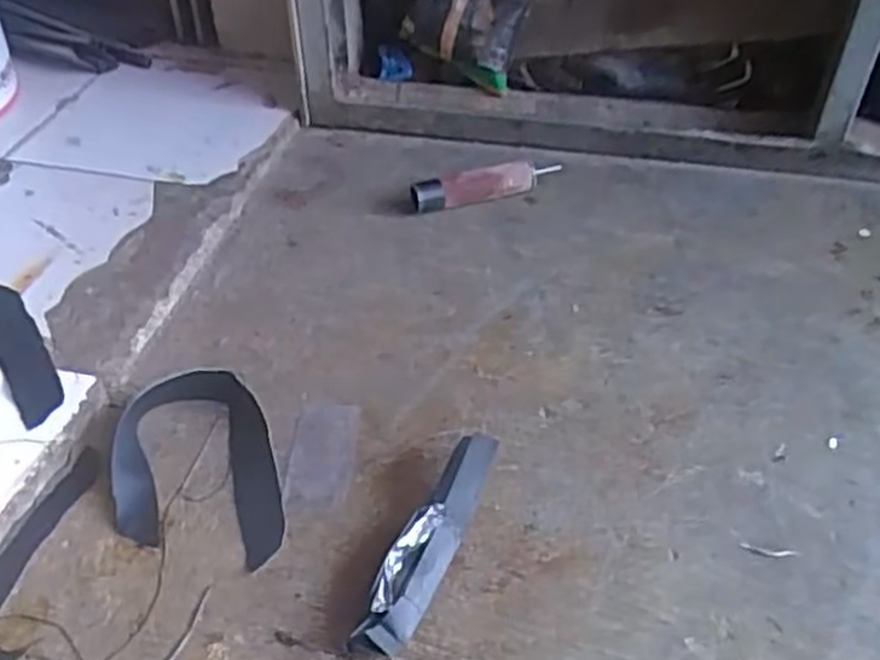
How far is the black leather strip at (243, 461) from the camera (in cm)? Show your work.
Edge pixels: (244, 384), (246, 568)
Real size ≈ 14.2 cm
Size in pixels = √((246 - 244)² + (568 - 384)²) = 184 px
Focal length ≈ 840 px
Depth = focal length × real size / size in pixels = 840 × 14.2 / 184 = 64.8 cm
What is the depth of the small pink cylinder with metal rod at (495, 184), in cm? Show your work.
Edge pixels: (410, 199), (563, 167)
Real size ≈ 16.9 cm
Size in pixels = √((563 - 410)² + (199 - 167)²) = 156 px
Depth = focal length × real size / size in pixels = 840 × 16.9 / 156 = 91.0 cm
